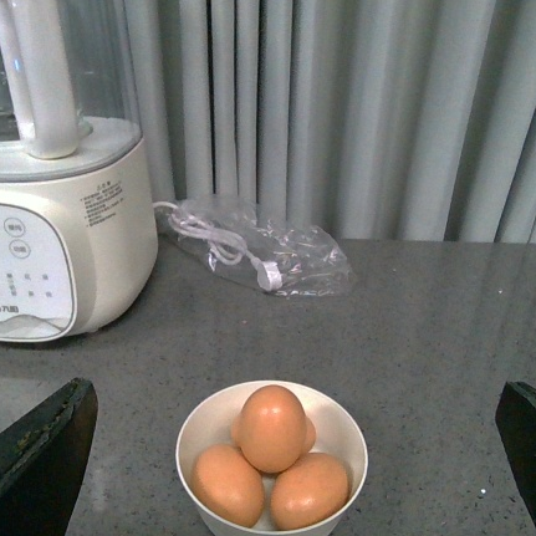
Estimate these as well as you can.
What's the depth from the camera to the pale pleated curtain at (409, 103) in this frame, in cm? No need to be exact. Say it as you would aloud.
Sixty-one centimetres
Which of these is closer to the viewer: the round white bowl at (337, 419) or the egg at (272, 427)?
The egg
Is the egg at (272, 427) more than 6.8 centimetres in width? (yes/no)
No
